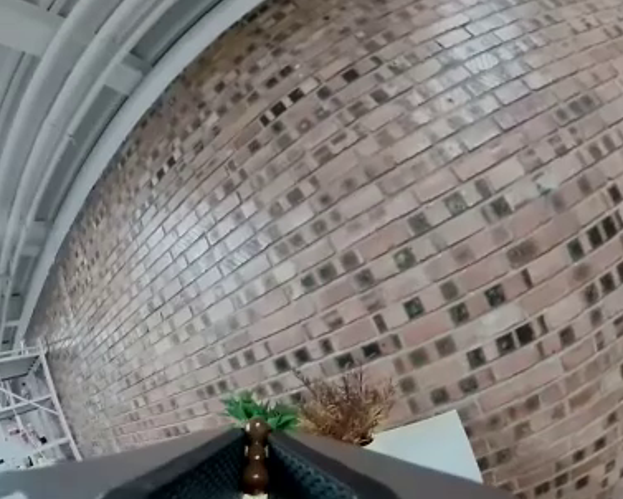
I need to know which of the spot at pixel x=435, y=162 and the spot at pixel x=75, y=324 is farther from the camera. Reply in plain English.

Out of the spot at pixel x=435, y=162 and the spot at pixel x=75, y=324, the one further from the camera is the spot at pixel x=75, y=324.

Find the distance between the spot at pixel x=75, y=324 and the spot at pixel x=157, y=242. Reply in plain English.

The distance of the spot at pixel x=75, y=324 from the spot at pixel x=157, y=242 is about 1054 mm.

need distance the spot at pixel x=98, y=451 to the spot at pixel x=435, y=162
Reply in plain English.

Measured in 3D, the distance from the spot at pixel x=98, y=451 to the spot at pixel x=435, y=162 is 2469 mm.

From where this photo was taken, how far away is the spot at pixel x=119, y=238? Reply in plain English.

From where the picture was taken, the spot at pixel x=119, y=238 is about 1016 mm away.

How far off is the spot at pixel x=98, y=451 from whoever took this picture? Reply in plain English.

The distance from the camera to the spot at pixel x=98, y=451 is 986 mm.

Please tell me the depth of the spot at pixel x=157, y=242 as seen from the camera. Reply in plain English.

The camera sees the spot at pixel x=157, y=242 at a depth of 917 mm.

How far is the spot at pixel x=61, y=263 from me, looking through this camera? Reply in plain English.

The spot at pixel x=61, y=263 is at a depth of 1264 mm.

